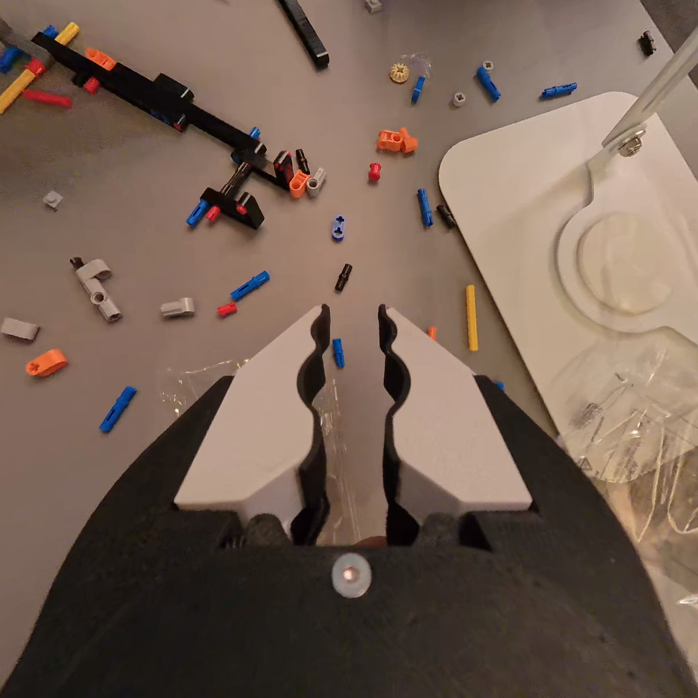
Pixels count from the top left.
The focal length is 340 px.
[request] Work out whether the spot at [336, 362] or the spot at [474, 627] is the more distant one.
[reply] spot at [336, 362]
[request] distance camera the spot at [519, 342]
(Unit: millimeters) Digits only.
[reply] 198
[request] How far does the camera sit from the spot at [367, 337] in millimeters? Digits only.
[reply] 196
